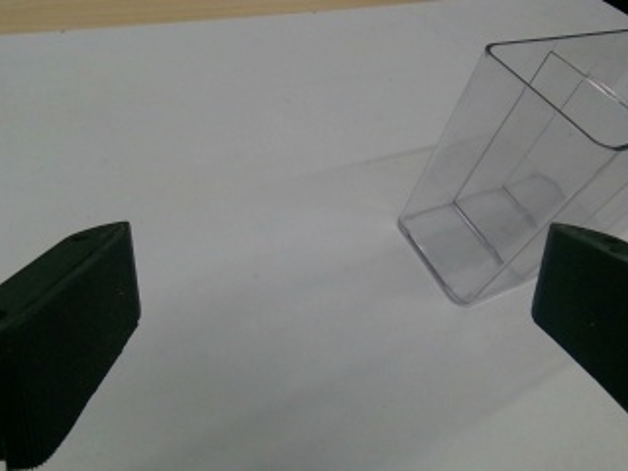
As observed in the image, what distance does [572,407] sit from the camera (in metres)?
0.19

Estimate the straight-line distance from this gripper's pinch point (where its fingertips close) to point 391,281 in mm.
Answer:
105

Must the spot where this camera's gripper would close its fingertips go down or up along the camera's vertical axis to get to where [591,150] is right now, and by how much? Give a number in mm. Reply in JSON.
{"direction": "up", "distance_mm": 34}

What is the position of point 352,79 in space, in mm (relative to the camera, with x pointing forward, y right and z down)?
(315, 28, -115)

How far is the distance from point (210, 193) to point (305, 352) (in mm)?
99

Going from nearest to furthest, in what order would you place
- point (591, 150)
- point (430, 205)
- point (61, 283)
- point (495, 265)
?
point (61, 283) < point (591, 150) < point (495, 265) < point (430, 205)

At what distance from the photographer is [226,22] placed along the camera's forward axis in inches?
13.18

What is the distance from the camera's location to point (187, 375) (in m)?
0.17

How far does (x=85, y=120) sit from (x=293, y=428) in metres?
0.20

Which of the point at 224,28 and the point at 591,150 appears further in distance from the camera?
the point at 224,28

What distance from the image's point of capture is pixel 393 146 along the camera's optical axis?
27.8cm

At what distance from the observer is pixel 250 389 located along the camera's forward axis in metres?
0.17

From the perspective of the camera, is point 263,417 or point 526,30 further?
point 526,30

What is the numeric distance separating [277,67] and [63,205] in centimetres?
17.7

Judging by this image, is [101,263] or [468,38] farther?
[468,38]

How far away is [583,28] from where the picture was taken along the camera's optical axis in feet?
1.50

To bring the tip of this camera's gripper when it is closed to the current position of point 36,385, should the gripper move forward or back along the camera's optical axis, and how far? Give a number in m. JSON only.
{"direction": "back", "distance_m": 0.053}

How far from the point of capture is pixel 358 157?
265mm

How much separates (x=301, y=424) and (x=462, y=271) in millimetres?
102

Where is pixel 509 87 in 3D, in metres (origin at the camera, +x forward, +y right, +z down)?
(0.153, 0.070, -0.053)

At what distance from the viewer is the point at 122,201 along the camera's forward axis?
0.21m

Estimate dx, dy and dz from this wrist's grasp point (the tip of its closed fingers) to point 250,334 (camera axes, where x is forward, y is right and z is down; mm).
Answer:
(68, -35, 35)

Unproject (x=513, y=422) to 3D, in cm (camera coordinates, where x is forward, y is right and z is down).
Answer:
(17.9, 8.4, 7.9)

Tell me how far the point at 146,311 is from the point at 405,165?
6.81 inches

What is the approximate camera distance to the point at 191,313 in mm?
183

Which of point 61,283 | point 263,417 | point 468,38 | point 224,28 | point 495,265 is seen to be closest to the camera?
point 61,283

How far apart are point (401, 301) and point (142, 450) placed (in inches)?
4.96
